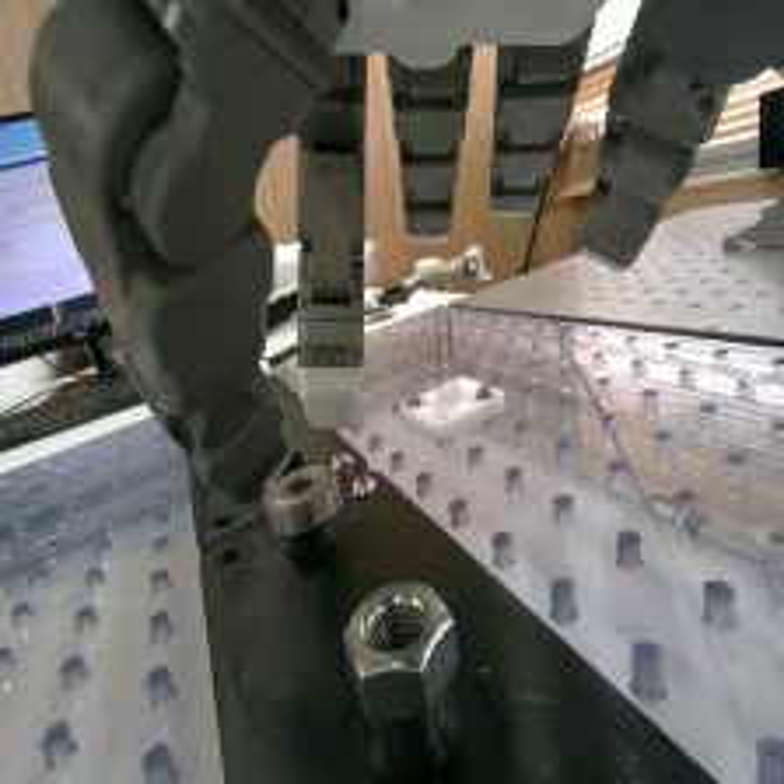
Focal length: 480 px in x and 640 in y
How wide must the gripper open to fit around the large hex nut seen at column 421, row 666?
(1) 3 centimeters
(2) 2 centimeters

(2)

